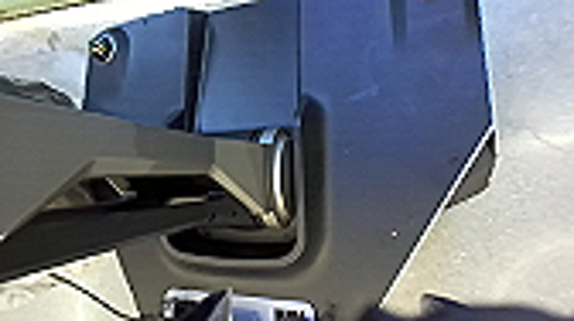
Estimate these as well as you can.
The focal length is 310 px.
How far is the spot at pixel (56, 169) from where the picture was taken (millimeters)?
149 millimetres
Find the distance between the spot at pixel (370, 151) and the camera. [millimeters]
385 millimetres
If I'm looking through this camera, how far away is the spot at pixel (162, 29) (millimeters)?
540 millimetres
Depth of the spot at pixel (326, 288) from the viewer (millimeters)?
377 millimetres
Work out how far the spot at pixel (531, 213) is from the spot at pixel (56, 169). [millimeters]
720 millimetres
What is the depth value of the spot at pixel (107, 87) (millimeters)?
561 millimetres
